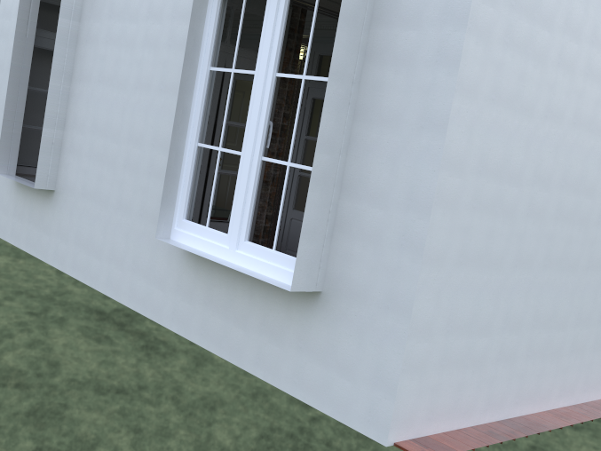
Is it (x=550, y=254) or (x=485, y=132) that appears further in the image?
(x=550, y=254)

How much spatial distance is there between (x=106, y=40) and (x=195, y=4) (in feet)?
5.60

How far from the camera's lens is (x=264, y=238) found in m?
7.36

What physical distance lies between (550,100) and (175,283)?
2.98 meters

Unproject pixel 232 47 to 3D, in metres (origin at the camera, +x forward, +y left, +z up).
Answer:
(6.71, 0.59, 1.52)

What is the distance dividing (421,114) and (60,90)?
13.9 feet

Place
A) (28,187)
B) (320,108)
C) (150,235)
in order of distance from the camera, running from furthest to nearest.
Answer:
(320,108) → (28,187) → (150,235)

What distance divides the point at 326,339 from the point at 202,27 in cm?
243

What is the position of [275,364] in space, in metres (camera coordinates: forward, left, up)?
(5.07, 0.16, -0.89)

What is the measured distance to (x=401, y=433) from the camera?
14.5 ft

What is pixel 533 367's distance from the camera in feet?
17.4

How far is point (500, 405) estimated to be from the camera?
5094 mm

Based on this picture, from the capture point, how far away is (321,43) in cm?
907

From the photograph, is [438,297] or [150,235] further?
[150,235]

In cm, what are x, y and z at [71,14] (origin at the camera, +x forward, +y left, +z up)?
(725, 211, 195)

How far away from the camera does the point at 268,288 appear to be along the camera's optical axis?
5.16 metres

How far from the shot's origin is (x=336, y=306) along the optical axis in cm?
470

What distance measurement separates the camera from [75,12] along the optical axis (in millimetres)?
7266

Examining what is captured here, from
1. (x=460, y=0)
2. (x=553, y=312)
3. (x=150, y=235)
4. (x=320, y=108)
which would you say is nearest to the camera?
(x=460, y=0)

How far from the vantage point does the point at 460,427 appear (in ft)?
15.8

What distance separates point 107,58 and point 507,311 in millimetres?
4100

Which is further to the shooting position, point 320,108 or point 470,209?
point 320,108

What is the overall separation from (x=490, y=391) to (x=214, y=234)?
6.86ft
